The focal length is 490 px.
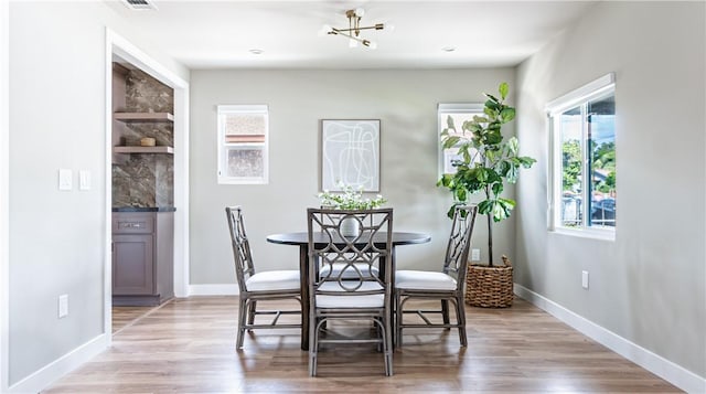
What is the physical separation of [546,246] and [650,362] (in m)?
1.63

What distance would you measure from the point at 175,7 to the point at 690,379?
12.6 ft

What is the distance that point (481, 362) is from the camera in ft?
9.73

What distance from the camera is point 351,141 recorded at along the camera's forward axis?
5.13m

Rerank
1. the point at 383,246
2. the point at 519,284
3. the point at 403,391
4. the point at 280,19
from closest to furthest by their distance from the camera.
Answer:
the point at 403,391 < the point at 383,246 < the point at 280,19 < the point at 519,284

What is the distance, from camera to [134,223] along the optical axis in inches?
181

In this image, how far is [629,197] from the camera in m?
3.06

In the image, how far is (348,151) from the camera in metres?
5.13

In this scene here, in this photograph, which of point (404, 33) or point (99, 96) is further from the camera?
point (404, 33)

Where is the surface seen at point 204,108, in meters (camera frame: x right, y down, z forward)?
(-1.57, -0.93, 5.17)

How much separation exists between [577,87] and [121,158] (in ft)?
14.5

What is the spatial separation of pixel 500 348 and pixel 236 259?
1853mm

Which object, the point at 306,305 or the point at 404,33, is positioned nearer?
the point at 306,305

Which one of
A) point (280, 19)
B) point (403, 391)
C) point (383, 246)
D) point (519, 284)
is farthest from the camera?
point (519, 284)

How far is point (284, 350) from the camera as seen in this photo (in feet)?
10.6

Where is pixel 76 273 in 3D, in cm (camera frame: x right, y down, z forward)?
(-167, 46, 296)

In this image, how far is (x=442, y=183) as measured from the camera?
473 cm

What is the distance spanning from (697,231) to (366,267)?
7.43 feet

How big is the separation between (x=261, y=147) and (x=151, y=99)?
130 centimetres

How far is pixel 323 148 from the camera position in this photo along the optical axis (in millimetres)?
5133

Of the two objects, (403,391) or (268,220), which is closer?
(403,391)

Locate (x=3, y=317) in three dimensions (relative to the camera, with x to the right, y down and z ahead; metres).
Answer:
(-1.65, 0.57, 2.31)

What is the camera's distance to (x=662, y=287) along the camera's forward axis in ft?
8.95
